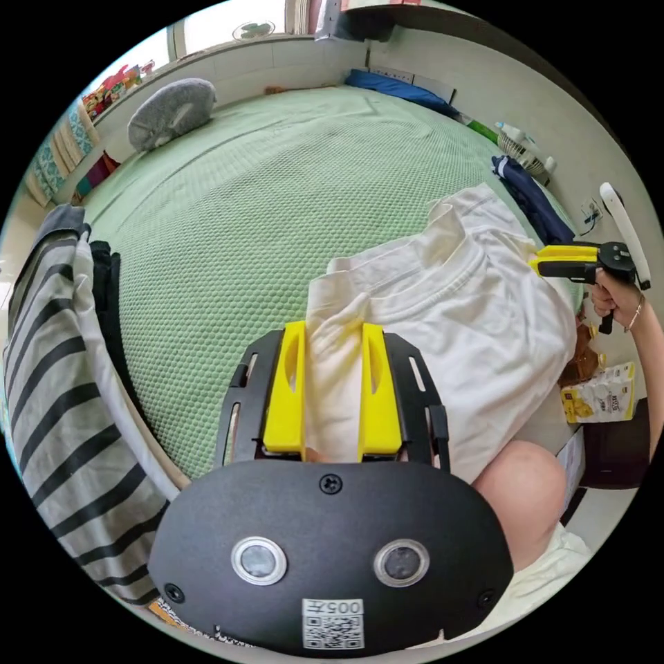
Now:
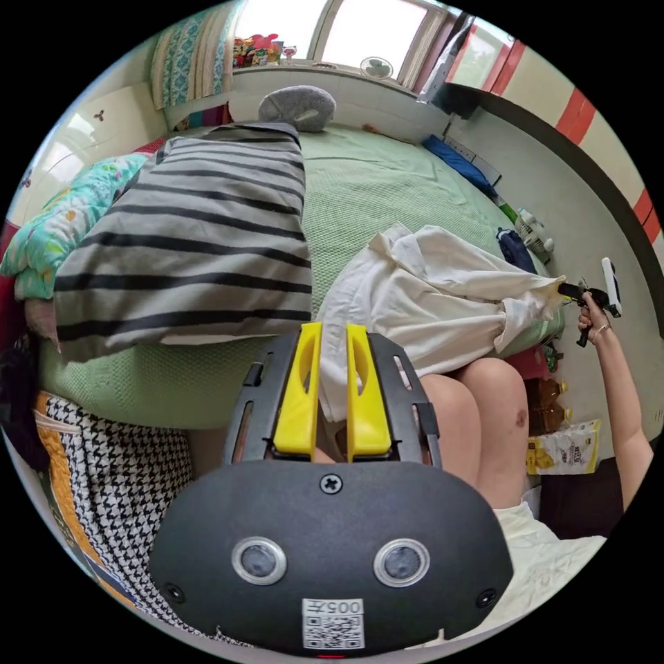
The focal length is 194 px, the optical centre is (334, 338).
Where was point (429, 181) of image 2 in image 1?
[367, 117]
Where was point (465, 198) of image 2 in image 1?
[427, 125]
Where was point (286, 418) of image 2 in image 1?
moved
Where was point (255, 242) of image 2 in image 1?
out of view
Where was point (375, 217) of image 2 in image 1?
[273, 239]
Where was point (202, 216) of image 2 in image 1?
out of view
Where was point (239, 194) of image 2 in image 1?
out of view
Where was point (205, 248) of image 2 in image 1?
out of view
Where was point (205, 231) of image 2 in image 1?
out of view
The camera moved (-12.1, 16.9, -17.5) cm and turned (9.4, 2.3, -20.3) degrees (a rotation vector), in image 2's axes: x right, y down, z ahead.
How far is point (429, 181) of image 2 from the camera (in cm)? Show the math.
Same point in image 1: (367, 117)
Lens distortion: too large to triangulate
Estimated depth: about 52.6 cm
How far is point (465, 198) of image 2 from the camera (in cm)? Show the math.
Same point in image 1: (427, 125)
Lens distortion: too large to triangulate
Estimated depth: about 54.9 cm
